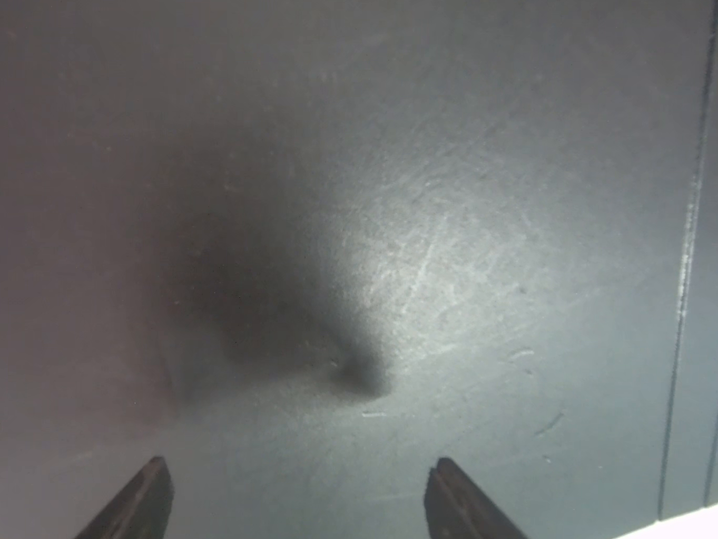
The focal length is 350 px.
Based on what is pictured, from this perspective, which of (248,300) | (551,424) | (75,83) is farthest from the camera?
(551,424)

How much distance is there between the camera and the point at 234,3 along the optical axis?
0.070 m

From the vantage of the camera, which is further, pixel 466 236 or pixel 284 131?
pixel 466 236

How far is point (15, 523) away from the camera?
0.307 feet

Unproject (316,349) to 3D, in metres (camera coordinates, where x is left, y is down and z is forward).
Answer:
(0.013, 0.022, 0.102)

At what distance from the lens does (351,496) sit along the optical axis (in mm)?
127

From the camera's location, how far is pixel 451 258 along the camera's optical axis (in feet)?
0.343

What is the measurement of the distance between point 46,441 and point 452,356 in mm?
124

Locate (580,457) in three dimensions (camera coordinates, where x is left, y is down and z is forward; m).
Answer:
(-0.083, 0.068, 0.151)

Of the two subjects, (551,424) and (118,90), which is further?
(551,424)

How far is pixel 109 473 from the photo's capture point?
9.7 cm

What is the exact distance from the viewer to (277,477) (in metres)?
0.115

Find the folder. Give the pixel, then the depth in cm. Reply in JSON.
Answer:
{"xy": [409, 232], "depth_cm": 9.8}

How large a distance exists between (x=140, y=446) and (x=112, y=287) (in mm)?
49

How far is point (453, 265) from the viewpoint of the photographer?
0.106 meters

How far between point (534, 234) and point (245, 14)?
91mm

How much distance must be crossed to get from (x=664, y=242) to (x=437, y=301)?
71 mm

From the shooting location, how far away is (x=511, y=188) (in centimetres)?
10.2
